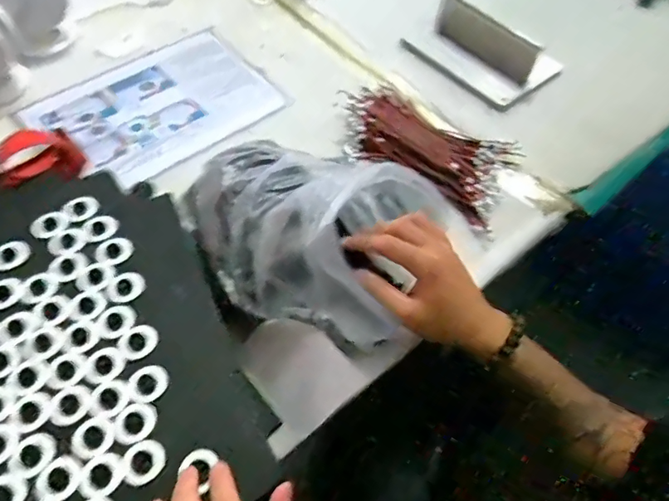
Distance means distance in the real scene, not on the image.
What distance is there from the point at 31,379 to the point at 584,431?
18.91 inches

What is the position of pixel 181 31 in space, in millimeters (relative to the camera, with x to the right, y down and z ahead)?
(-242, -347, 772)

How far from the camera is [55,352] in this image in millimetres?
401

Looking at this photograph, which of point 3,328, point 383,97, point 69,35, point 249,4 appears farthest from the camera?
point 249,4

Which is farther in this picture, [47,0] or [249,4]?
[249,4]

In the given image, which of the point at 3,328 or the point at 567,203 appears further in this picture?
the point at 567,203

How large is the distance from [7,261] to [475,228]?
478 millimetres

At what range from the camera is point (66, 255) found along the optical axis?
0.454 meters

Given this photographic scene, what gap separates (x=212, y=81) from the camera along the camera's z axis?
0.692 metres

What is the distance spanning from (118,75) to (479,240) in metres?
0.551

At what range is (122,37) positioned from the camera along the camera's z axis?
759mm

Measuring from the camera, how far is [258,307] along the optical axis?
440 millimetres

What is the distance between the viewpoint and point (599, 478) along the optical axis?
17.61 inches

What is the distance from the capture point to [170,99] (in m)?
0.685

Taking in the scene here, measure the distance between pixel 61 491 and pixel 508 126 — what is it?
72.6 cm

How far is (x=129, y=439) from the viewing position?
36.8 centimetres

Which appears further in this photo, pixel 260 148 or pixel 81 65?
pixel 81 65

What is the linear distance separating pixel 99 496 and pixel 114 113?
1.595 feet

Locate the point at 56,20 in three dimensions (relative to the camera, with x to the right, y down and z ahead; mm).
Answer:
(-427, -354, 752)

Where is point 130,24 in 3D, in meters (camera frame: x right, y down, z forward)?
(-0.318, -0.353, 0.762)

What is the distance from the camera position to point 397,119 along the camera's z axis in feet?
2.078

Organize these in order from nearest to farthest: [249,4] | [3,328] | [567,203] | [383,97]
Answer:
[3,328]
[567,203]
[383,97]
[249,4]

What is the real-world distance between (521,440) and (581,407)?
0.065 meters
